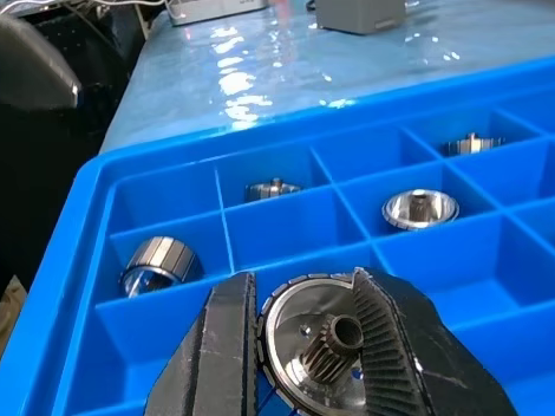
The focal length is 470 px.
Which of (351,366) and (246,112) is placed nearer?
(351,366)

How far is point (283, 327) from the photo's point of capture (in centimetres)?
10.0

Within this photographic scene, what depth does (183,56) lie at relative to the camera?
74.2cm

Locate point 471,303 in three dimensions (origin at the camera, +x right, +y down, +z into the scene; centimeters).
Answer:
(7.9, 3.9, 19.2)

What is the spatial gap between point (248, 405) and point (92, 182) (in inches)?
7.44

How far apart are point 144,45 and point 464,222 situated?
2.637 ft

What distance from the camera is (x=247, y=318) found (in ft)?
0.253

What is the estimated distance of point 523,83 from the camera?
28.0 cm

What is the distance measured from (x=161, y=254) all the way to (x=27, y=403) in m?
0.089

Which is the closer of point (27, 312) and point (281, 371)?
point (281, 371)

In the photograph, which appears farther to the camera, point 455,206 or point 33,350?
point 455,206

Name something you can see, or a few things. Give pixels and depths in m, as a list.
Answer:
- metal roller (318, 369): 0.095 m

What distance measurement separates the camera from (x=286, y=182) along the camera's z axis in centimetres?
26.9

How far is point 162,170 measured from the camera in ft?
0.832

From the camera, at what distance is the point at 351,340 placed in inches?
3.70

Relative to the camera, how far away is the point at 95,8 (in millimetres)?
724

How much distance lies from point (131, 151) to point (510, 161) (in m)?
0.195

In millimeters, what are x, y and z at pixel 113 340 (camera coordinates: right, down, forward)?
(-63, 51, 172)
